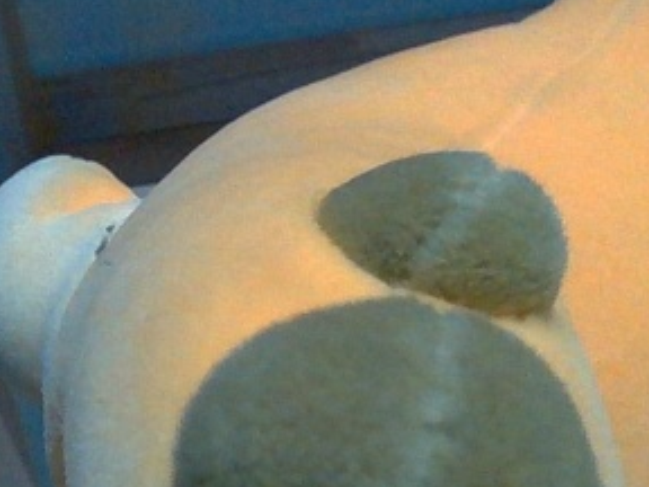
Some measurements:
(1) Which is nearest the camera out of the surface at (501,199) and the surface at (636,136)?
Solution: the surface at (501,199)
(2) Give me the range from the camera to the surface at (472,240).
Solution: 67 millimeters
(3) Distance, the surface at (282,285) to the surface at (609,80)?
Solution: 94 millimeters
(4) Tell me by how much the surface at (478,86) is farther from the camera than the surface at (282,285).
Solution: 67 millimeters
